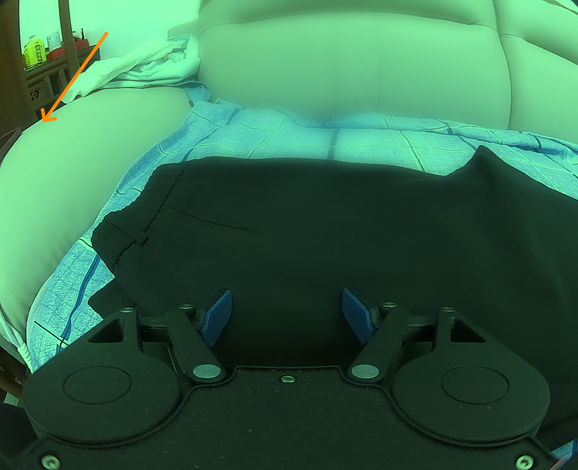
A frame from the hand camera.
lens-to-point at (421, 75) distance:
15.3 inches
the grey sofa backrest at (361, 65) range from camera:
16.1 inches
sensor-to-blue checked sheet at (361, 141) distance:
13.7 inches
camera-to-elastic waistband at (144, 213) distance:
8.4 inches
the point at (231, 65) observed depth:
19.2 inches
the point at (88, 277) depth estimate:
8.0 inches
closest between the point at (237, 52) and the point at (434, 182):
the point at (434, 182)
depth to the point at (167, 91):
18.1 inches
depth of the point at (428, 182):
8.3 inches
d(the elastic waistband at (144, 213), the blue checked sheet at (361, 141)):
11.2 inches
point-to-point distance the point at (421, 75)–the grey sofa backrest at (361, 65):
4.4 inches
